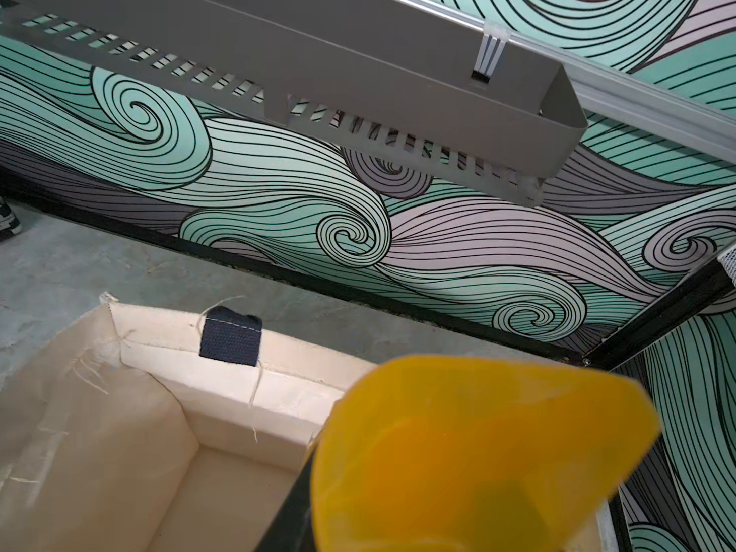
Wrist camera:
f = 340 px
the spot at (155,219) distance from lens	60.3 centimetres
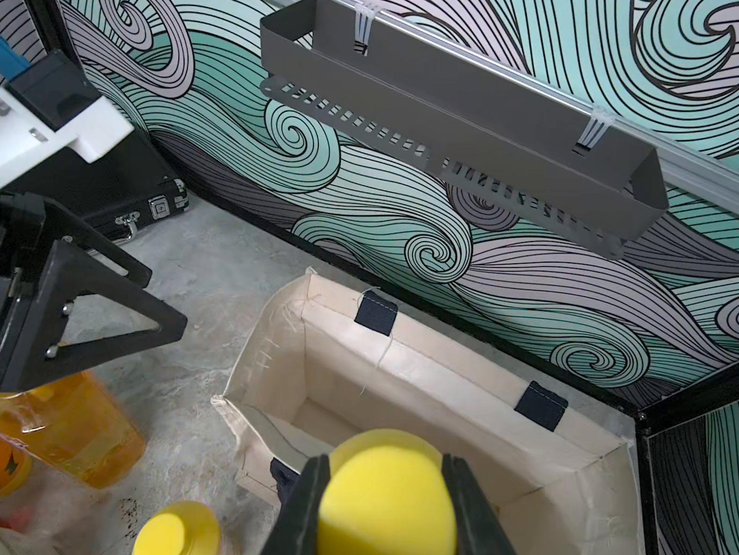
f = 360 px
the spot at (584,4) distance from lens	34.7 centimetres
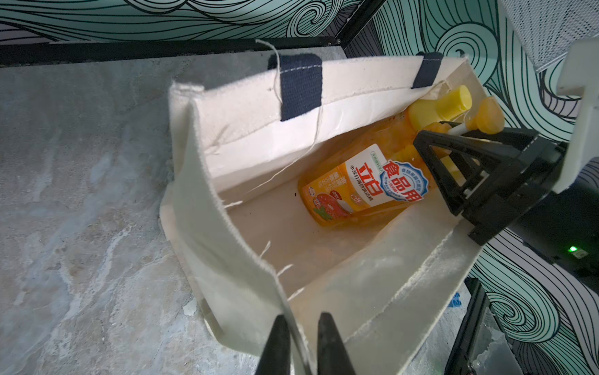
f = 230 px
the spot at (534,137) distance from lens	18.2 centimetres
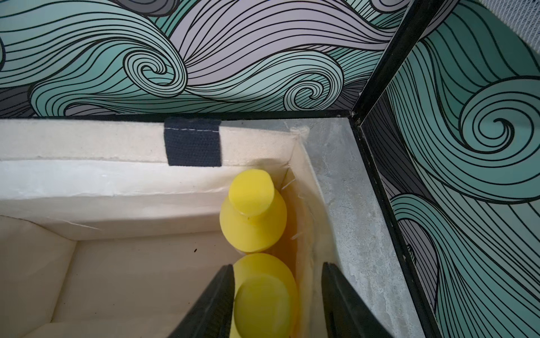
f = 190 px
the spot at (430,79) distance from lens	32.9 centimetres
